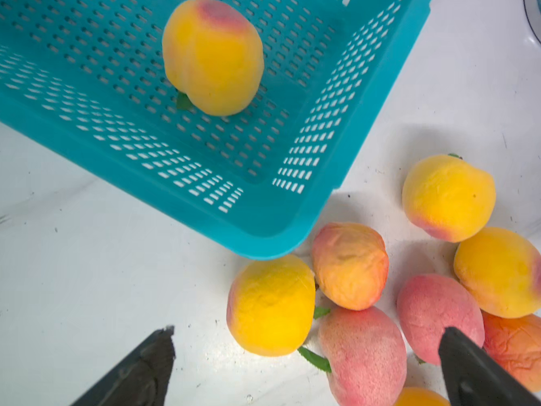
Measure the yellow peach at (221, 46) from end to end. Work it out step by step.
True size ~ 7.1 cm
Opposite edges: (180, 91), (246, 19)
Size in pixels = sqrt((246 - 180)**2 + (91 - 19)**2) = 98 px
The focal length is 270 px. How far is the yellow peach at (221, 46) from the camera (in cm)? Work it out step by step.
Depth = focal length * true size / size in pixels = 270 * 7.1 / 98 = 19.6 cm
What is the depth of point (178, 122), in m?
0.25
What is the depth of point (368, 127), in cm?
18.1
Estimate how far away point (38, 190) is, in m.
0.23
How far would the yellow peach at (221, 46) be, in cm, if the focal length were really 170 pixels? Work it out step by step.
Depth = focal length * true size / size in pixels = 170 * 7.1 / 98 = 12.3 cm
